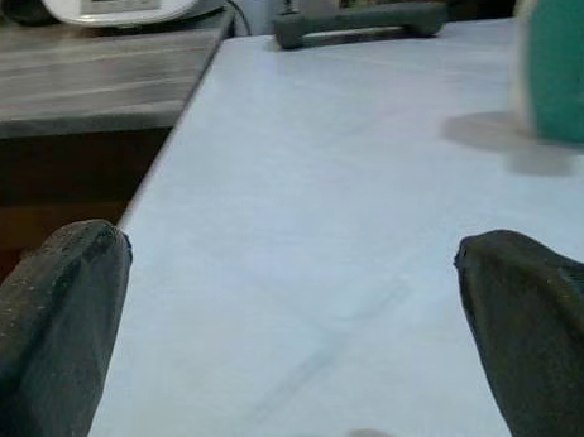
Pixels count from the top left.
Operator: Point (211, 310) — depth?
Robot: 18.6 cm
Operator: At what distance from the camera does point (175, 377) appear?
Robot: 15.7 cm
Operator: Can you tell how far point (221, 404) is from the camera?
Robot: 14.7 cm
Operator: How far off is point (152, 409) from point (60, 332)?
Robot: 9.0 cm
